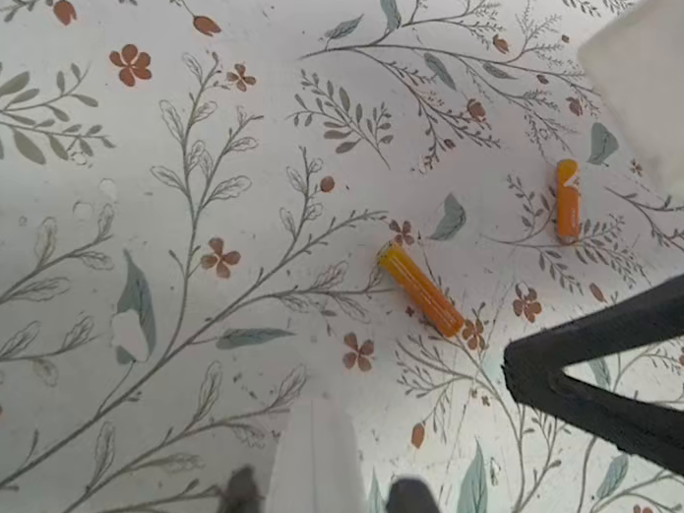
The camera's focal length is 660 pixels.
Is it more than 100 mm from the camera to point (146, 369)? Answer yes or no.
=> yes
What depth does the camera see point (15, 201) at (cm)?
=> approximately 21.6 cm
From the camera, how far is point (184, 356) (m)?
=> approximately 0.229 m
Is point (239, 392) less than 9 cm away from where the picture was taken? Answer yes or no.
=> no
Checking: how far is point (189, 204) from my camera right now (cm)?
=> approximately 24.5 cm
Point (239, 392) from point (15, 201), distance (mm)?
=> approximately 95 mm
